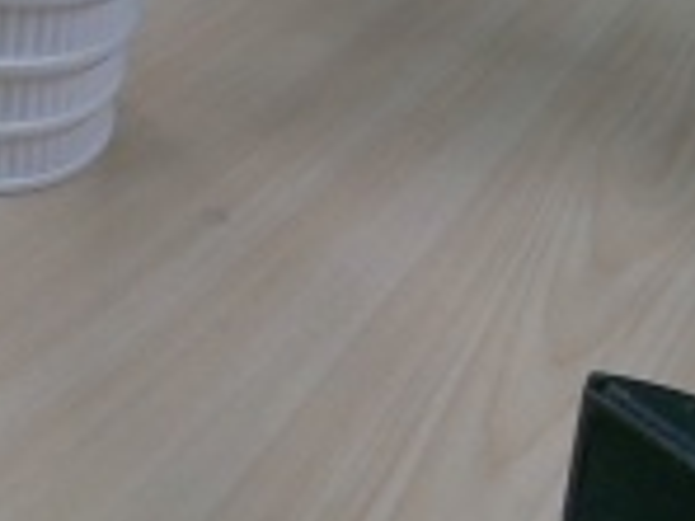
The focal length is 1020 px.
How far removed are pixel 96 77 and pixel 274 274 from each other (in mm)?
58

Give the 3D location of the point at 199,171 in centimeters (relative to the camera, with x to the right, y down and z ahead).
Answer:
(-3.6, -2.2, 25.0)

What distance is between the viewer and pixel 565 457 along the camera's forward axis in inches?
8.54

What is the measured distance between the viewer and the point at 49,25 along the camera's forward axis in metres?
0.198

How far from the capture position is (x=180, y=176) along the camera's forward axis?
0.245 metres

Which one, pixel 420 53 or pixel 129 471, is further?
pixel 420 53

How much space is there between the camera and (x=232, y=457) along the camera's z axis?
185mm

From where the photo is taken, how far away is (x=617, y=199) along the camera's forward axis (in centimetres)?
30.3

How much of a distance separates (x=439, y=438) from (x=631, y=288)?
85 millimetres

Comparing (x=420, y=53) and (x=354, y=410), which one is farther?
(x=420, y=53)

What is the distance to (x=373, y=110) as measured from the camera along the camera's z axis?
0.298 metres

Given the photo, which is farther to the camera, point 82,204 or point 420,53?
point 420,53

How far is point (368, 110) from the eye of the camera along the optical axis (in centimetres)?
29.8

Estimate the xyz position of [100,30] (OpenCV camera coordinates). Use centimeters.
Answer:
(-5.1, -4.8, 21.0)

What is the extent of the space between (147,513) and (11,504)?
2.4 cm

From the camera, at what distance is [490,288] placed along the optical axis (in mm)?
253

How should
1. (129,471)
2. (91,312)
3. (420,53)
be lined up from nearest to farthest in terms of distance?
(129,471) < (91,312) < (420,53)

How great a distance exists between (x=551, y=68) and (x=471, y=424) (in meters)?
0.171

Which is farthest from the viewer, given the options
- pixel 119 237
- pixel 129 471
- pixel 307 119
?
pixel 307 119

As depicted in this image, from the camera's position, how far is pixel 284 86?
292 mm

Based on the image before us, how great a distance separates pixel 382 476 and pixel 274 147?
103mm

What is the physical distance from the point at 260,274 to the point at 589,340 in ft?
0.252

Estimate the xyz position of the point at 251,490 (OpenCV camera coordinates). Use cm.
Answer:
(-1.7, 4.1, 18.1)
